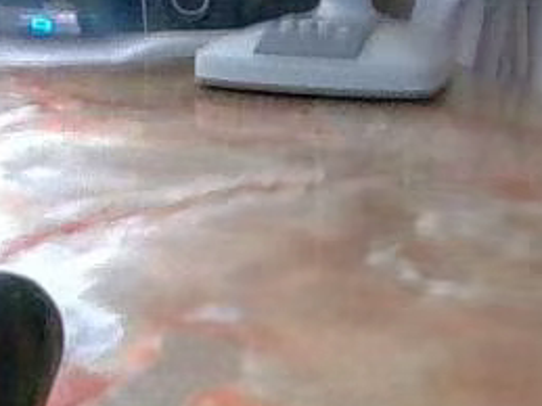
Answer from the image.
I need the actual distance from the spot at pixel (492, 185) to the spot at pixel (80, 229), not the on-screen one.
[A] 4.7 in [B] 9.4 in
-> [B] 9.4 in
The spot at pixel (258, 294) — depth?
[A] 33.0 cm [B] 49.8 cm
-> [A] 33.0 cm
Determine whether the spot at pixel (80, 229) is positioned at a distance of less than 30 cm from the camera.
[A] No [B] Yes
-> [A] No
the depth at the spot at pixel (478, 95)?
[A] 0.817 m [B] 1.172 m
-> [A] 0.817 m
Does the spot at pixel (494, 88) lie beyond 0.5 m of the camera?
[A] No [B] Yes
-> [B] Yes
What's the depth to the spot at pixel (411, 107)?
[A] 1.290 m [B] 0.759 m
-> [B] 0.759 m
